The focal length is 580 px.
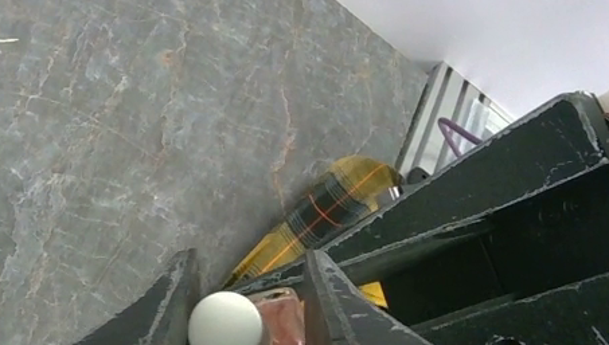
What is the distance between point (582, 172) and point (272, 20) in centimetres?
55.8

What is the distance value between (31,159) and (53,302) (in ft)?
0.382

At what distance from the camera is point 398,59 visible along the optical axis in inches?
30.12

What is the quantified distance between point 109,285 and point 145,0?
11.80 inches

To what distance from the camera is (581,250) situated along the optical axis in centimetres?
16.2

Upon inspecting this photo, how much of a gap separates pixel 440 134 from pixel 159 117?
0.367 m

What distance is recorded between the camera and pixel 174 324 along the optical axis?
93mm

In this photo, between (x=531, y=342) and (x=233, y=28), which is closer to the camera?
(x=531, y=342)

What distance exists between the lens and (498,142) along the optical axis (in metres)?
0.161

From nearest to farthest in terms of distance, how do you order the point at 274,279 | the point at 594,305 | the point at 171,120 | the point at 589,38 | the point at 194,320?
the point at 194,320
the point at 594,305
the point at 274,279
the point at 171,120
the point at 589,38

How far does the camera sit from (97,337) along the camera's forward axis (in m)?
0.087

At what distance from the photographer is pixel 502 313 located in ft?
0.504

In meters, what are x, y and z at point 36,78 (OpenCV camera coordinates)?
(-0.226, -0.079, 0.476)

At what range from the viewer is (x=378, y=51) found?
75.0 cm

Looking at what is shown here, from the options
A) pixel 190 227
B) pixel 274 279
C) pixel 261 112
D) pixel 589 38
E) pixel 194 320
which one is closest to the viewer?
pixel 194 320

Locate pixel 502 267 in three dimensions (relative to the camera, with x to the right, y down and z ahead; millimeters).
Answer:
(59, 29, 178)

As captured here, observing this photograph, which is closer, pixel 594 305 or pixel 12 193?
pixel 594 305

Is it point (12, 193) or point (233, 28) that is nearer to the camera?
point (12, 193)

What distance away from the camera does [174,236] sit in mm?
478

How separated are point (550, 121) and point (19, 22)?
47.3 cm

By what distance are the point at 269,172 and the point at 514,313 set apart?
42.4 centimetres

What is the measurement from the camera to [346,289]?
11.4cm

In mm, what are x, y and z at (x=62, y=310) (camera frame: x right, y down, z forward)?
(-174, 100, 403)
